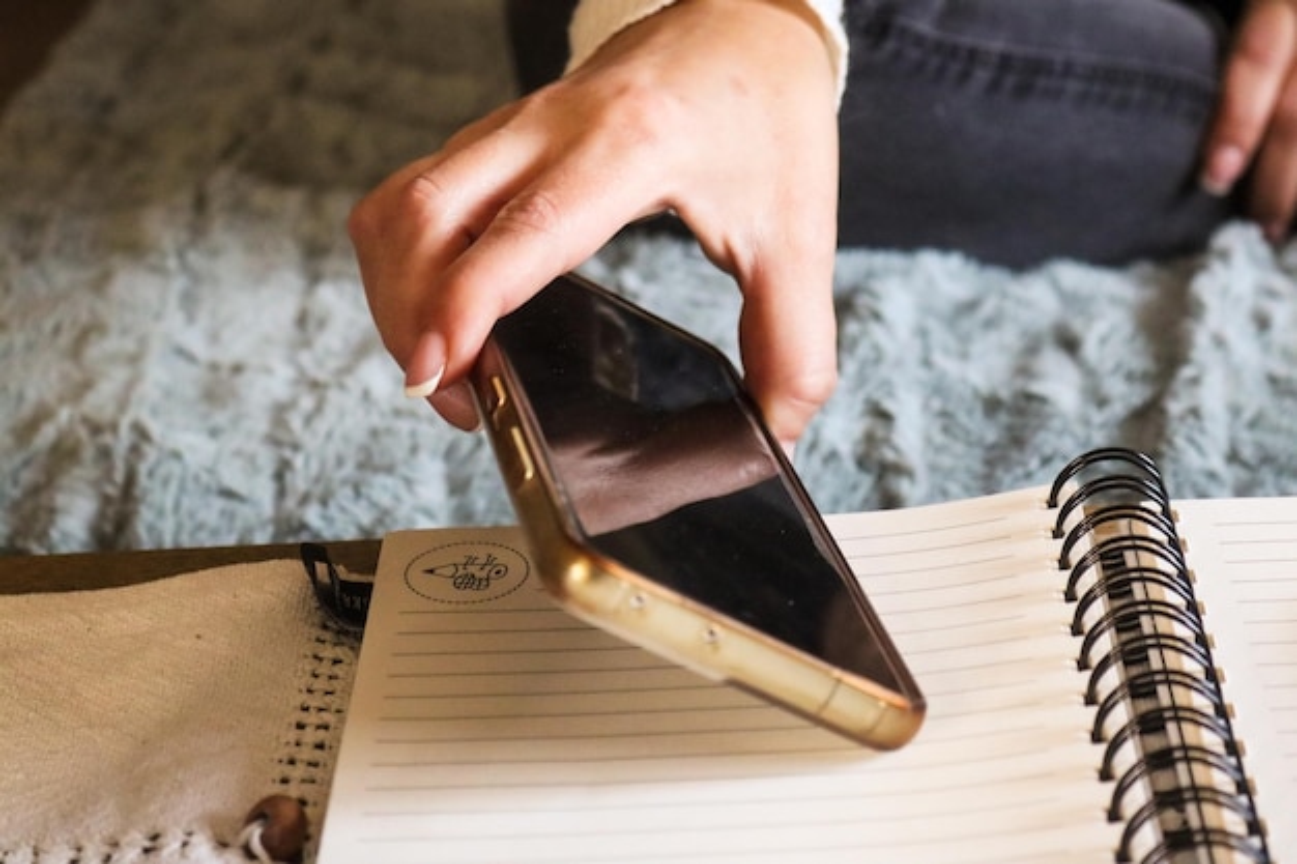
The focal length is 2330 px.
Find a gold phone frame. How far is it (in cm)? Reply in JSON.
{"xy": [666, 606], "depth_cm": 49.1}
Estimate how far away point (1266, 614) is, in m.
0.55
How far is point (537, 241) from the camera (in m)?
0.56
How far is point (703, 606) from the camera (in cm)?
49.5
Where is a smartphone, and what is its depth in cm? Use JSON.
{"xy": [678, 512], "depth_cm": 52.6}
